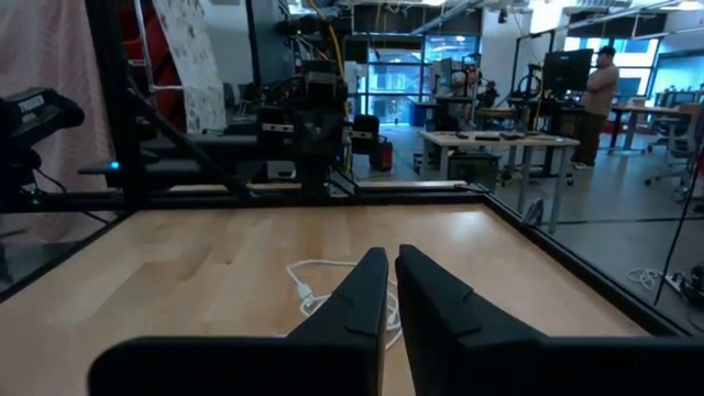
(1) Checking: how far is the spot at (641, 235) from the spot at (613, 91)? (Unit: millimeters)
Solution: My estimate is 1673 mm.
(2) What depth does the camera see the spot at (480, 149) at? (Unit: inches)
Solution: About 122.2 in.
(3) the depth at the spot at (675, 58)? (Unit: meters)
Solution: Maybe 4.516 m.
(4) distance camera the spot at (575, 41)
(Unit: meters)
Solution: Approximately 4.876 m.
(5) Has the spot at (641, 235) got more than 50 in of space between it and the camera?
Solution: Yes.
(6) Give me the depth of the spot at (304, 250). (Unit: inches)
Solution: It's 21.5 in away.
